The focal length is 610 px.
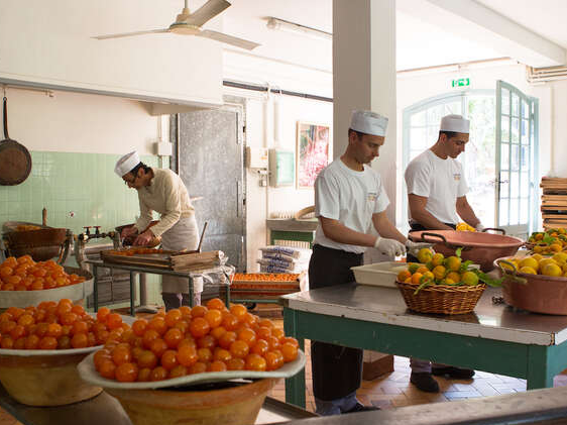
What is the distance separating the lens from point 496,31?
6.67m

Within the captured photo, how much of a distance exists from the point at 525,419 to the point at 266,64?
318 inches

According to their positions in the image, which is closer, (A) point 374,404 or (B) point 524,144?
(A) point 374,404

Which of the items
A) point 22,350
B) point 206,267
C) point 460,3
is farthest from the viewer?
point 460,3

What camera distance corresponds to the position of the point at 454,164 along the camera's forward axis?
14.6 ft

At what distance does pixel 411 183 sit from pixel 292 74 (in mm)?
5042

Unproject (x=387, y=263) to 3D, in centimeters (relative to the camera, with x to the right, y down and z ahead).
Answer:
(53, 26, 310)

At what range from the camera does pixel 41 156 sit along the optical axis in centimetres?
585

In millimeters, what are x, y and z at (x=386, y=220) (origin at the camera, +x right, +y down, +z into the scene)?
(618, 48, 3649)

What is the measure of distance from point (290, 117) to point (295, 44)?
154cm

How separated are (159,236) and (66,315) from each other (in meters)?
3.81

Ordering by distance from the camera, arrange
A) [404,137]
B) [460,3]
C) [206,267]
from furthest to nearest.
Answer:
[404,137], [460,3], [206,267]

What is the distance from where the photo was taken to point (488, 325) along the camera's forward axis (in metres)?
2.10

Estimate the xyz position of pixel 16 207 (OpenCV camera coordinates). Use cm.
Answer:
(-248, -5, 563)

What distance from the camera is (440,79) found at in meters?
9.73

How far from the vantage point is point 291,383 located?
8.86ft

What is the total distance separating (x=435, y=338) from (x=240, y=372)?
1.18 m

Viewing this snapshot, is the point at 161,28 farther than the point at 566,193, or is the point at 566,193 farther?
the point at 566,193

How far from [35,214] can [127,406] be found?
4.97 m

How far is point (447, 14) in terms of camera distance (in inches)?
227

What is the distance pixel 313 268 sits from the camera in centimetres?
342

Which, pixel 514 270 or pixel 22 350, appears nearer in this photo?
pixel 22 350

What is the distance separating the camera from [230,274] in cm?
515
